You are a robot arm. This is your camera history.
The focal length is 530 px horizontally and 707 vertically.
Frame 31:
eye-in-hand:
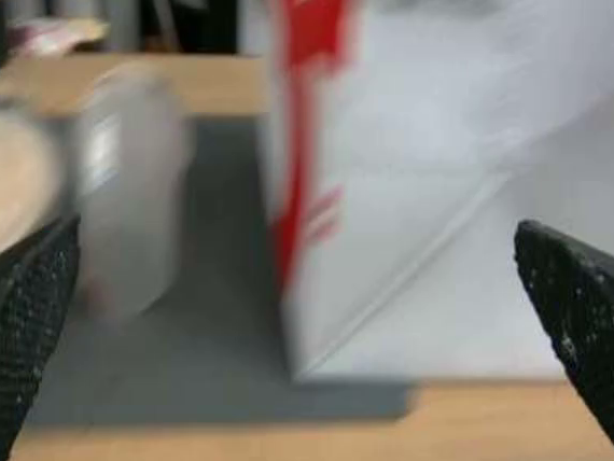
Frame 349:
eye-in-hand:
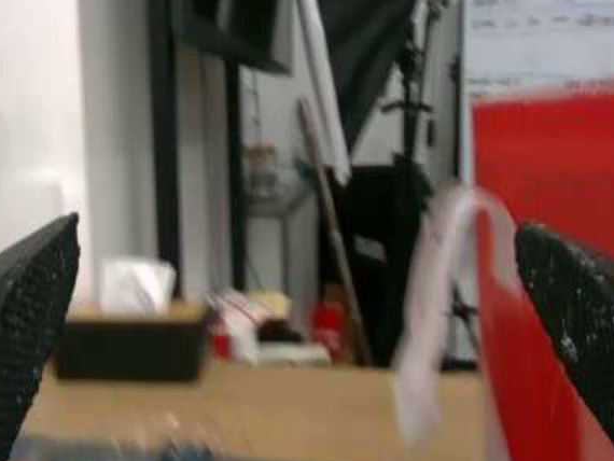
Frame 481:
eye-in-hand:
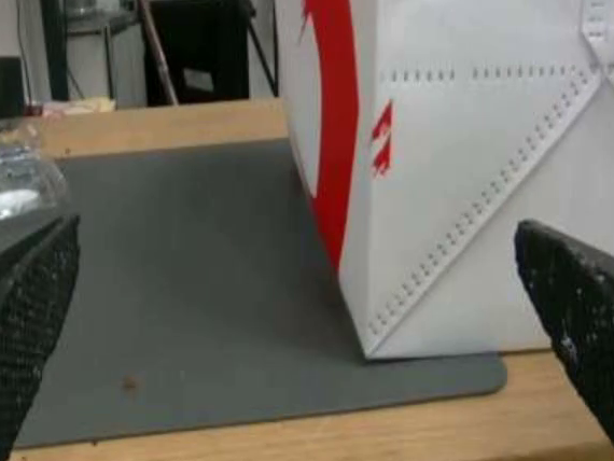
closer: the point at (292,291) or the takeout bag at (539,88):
the takeout bag at (539,88)
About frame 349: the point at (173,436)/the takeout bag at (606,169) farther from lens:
the point at (173,436)
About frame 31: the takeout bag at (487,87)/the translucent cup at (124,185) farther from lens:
the translucent cup
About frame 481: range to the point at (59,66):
135 cm
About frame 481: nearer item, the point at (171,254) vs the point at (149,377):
the point at (149,377)
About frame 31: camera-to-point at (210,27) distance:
240 cm
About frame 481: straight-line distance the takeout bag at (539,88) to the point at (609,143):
3 cm
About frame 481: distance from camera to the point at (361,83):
21 cm
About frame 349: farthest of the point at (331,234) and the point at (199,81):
the point at (331,234)
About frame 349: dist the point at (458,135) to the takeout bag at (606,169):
240 cm
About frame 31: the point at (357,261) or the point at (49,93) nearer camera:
the point at (357,261)
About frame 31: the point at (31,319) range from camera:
9 cm
